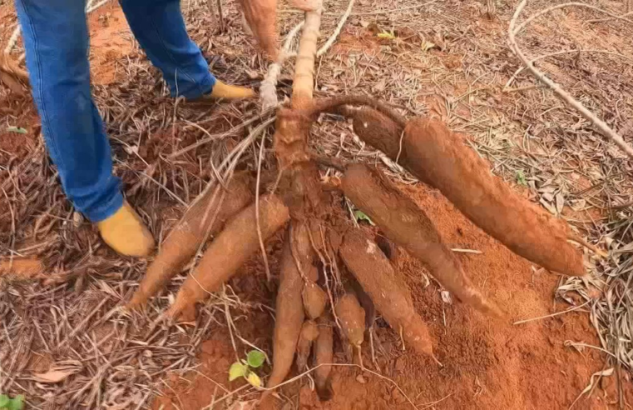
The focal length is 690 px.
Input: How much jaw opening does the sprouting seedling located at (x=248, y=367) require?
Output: 8 cm.
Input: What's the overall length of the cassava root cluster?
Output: 104 cm.
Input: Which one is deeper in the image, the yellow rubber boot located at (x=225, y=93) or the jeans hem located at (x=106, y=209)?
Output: The yellow rubber boot.
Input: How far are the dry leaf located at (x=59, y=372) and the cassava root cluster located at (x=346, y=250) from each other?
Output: 78 cm.
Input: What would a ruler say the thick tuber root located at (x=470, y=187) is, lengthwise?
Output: 64 cm.
